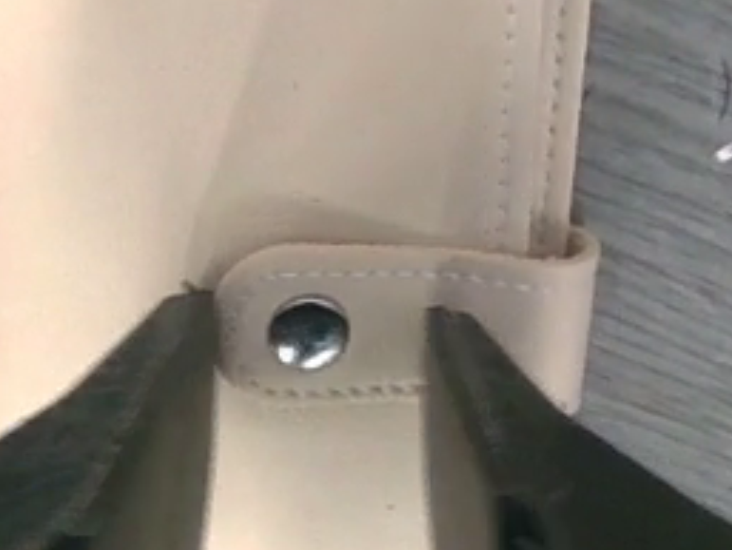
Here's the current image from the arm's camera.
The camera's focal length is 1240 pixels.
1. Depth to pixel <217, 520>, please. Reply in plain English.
It's about 159 mm away.
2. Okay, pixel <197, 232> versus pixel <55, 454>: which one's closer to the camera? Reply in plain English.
Pixel <55, 454>, it seems.
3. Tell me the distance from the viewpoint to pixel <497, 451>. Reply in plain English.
Around 99 mm.
